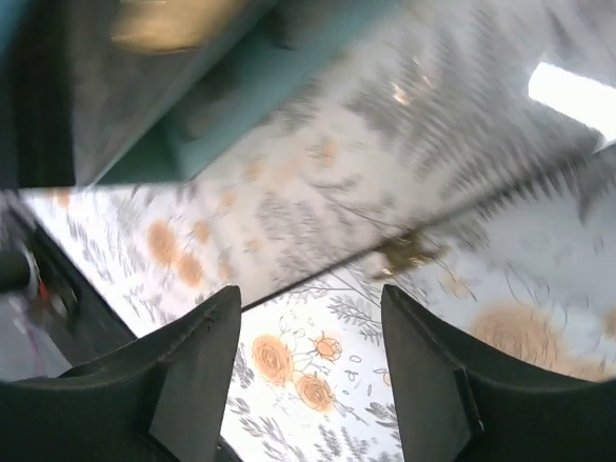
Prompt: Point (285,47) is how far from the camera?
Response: About 27 cm from the camera.

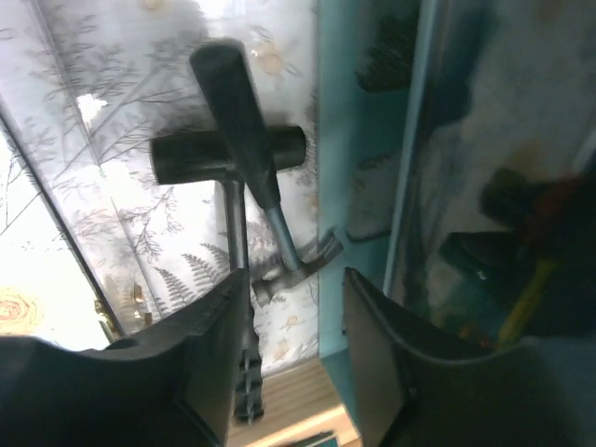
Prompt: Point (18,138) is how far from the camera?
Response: About 16 cm from the camera.

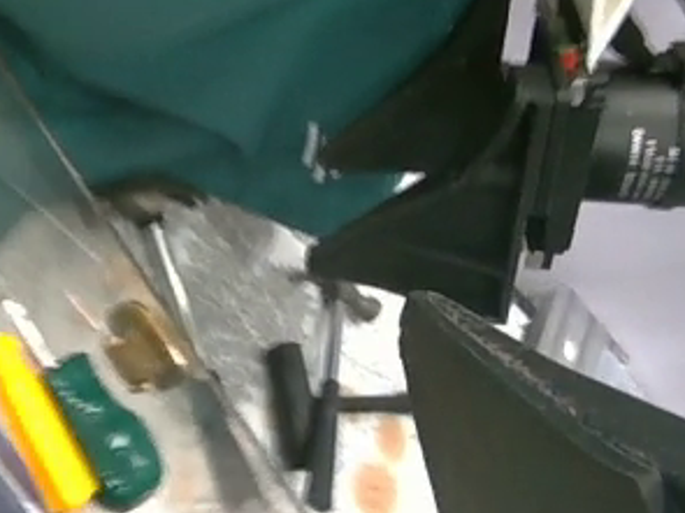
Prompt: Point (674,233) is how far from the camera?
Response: About 74 cm from the camera.

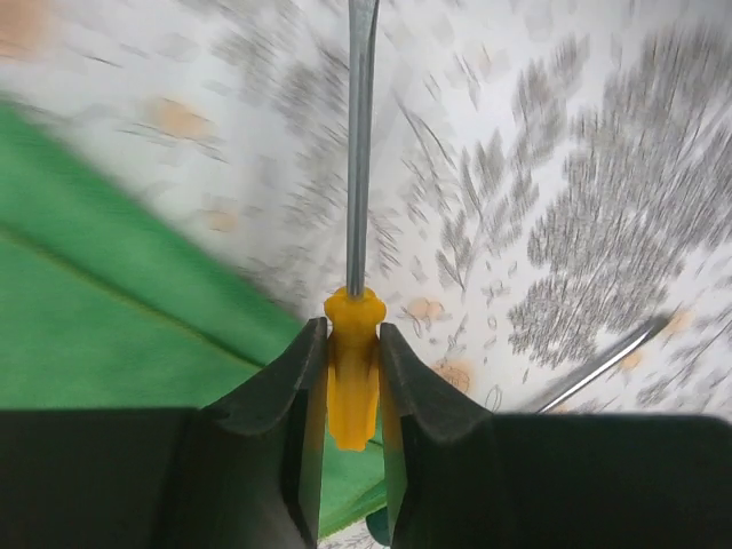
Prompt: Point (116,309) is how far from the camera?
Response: About 19 cm from the camera.

